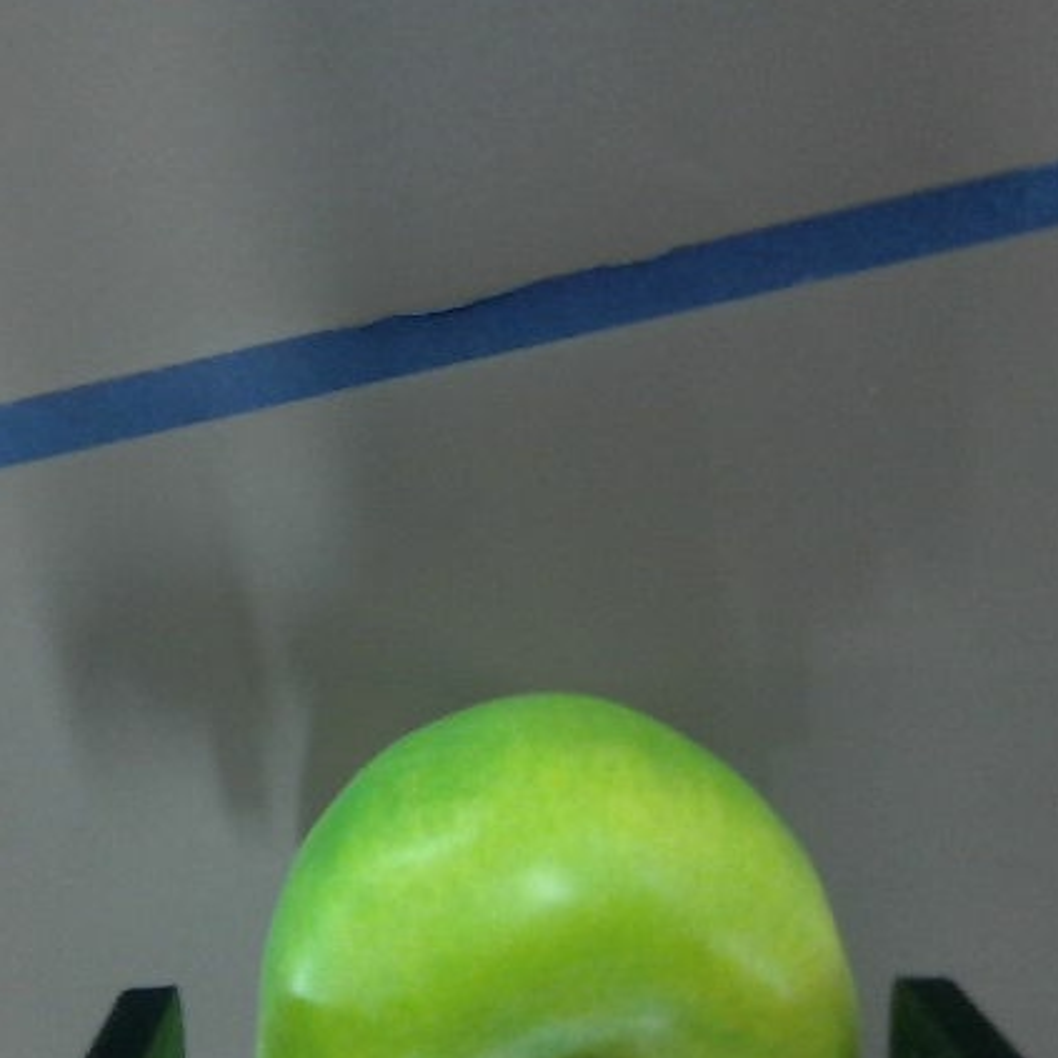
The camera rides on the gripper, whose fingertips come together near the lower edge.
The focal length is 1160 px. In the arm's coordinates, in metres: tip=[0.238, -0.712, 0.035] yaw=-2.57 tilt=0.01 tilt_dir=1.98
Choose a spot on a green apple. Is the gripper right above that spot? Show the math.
Green apple: pixel (559, 964)
Spot straight below the gripper: (529, 1008)
Error right in the picture ≈ 0.002 m
Error up in the picture ≈ 0.014 m
Picture right, in the arm's axes = (cos(yaw), sin(yaw)) = (cos(-2.57), sin(-2.57)) = (-0.841, -0.541)
Picture up, in the arm's axes = (-sin(yaw), cos(yaw)) = (0.541, -0.841)
Move = error right × picture right + error up × picture up = 0.002 × (-0.841, -0.541) + 0.014 × (0.541, -0.841) = (0.006, -0.013) m
New position = tip + move = (0.238, -0.712) + (0.006, -0.013) = (0.244, -0.725) m
Length of the move = √(0.006² + (-0.013)²) = 0.014 m
Lined up (within 0.02 m)? 0.014 < 0.02, so yes
